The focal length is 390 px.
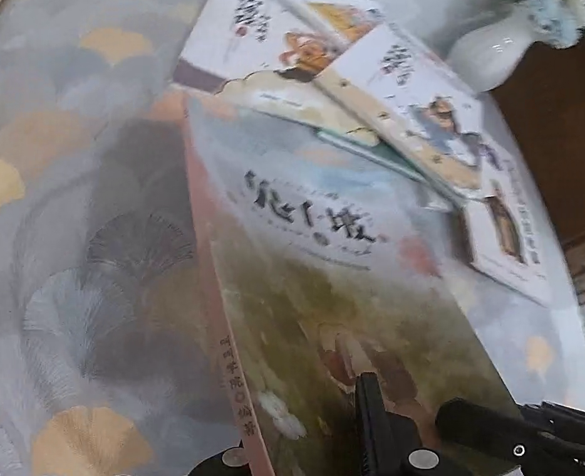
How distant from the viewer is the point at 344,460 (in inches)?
3.60

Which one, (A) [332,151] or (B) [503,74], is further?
(B) [503,74]

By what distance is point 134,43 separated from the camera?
0.25 metres

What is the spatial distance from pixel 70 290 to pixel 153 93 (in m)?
0.14

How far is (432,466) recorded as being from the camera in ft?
0.23

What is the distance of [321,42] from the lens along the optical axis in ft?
1.13

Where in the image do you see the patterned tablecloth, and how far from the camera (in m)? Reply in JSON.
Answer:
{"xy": [20, 306], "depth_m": 0.148}

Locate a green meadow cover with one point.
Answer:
(321, 275)

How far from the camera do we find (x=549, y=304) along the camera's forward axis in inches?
14.57

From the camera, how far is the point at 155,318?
7.01 inches

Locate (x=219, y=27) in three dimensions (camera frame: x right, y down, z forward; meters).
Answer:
(-0.067, -0.185, 0.300)

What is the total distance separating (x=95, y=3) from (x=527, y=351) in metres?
0.51

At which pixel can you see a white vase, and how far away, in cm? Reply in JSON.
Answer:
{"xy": [490, 49], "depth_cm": 46.0}

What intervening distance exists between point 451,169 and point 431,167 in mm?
28

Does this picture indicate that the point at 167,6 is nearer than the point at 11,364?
No

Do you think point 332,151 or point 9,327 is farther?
point 332,151

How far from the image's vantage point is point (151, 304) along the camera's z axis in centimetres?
18.1

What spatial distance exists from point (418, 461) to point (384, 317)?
10.2cm

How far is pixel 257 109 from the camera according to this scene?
26.9 centimetres

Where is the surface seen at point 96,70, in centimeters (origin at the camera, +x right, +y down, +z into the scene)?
(-13.6, -11.8, 22.4)
